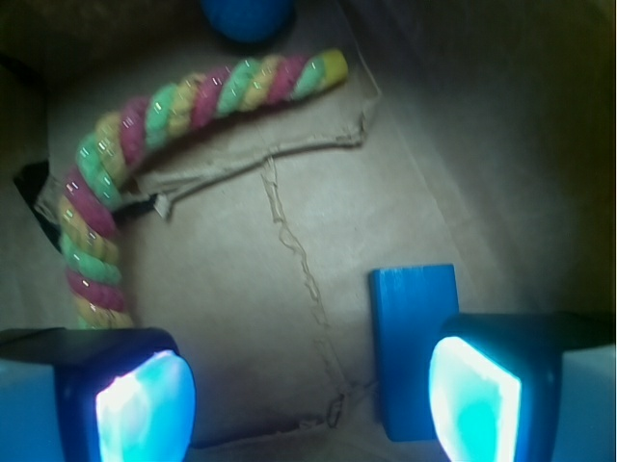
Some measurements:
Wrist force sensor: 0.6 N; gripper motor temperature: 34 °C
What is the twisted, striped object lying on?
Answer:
A brown, cardboard-like surface
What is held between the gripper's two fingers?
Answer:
Nothing
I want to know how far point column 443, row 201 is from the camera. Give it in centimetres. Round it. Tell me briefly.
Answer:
13cm or so.
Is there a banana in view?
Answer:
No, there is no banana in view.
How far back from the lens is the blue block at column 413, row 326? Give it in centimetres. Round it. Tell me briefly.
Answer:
11cm.
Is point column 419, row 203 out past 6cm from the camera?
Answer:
Yes
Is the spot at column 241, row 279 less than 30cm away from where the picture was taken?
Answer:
Yes
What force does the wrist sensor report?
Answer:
The wrist sensor reports a force of 0.6 N.
